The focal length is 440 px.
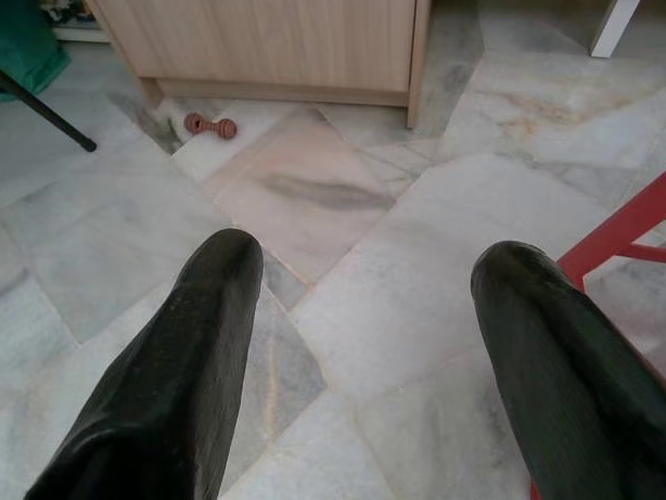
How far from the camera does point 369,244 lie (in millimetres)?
732

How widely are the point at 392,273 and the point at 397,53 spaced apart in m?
0.36

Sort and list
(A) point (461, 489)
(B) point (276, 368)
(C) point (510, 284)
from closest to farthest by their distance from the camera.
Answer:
(C) point (510, 284), (A) point (461, 489), (B) point (276, 368)

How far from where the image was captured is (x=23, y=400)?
649 mm

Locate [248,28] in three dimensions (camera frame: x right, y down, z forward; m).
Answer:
(-0.141, -0.369, 0.724)

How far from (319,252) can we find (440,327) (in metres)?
0.23

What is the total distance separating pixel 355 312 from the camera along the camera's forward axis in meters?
0.67

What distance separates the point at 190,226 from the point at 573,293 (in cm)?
77.1

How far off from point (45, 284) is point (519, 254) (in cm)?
85.5

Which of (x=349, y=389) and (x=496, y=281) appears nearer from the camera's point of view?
(x=496, y=281)

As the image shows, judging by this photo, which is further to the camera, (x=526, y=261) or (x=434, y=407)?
(x=434, y=407)

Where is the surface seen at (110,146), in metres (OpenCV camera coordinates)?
(-0.462, -0.212, 0.897)

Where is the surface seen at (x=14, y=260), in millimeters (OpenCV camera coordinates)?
(-577, 20, 784)

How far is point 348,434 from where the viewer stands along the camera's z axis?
22.93 inches

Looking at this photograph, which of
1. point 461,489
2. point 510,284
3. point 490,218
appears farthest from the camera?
point 490,218

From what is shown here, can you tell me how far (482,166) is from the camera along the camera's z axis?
796 millimetres

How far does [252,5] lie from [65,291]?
1.856 ft

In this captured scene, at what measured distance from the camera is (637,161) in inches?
30.68

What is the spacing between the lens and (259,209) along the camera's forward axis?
2.581 feet

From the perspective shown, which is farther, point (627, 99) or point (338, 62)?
point (627, 99)

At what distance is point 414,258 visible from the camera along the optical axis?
2.334 feet

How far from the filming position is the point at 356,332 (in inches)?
25.77

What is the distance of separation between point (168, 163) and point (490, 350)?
86.6 cm
